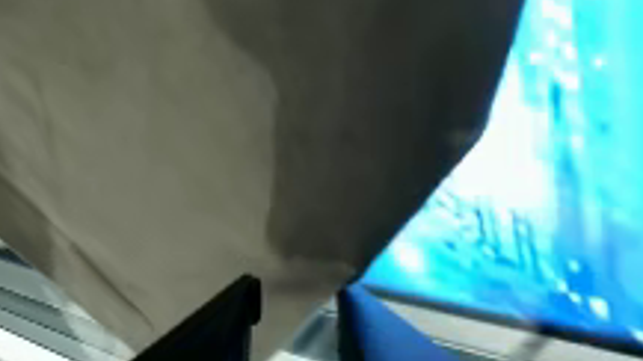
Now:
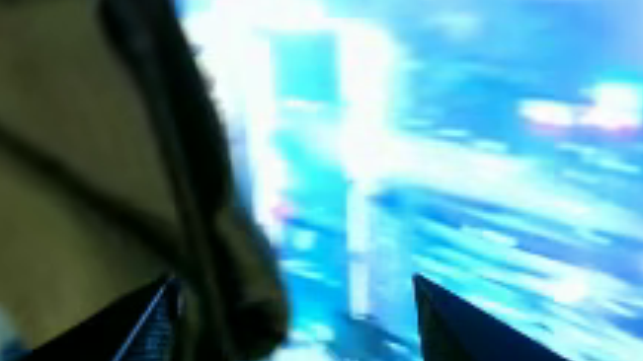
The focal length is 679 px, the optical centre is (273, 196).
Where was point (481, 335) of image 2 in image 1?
on the gripper
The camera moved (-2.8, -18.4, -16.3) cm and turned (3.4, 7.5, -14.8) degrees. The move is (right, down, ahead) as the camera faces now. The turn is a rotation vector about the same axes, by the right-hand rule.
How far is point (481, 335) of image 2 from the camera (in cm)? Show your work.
Match in image 1: it moves with the camera, so can't triangulate
Estimated depth ≈ 14.3 cm
